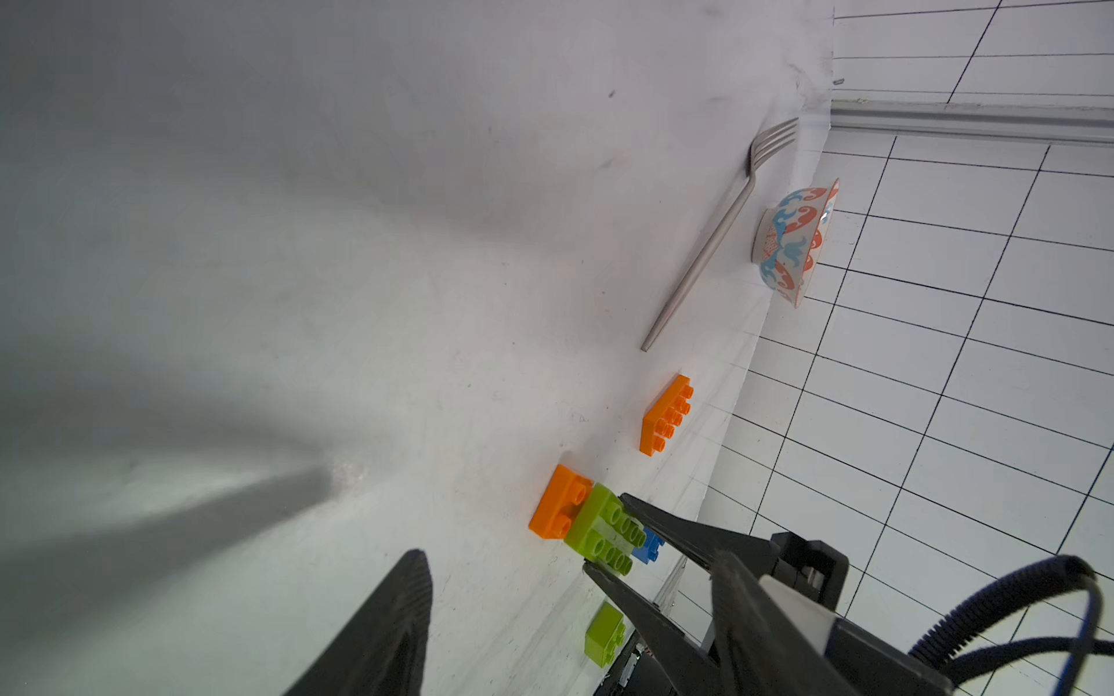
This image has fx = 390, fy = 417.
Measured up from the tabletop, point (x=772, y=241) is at 2 cm.
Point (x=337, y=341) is 0 cm above the tabletop.
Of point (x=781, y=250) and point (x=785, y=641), point (x=781, y=250) is lower.
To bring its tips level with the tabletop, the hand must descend 5 cm.
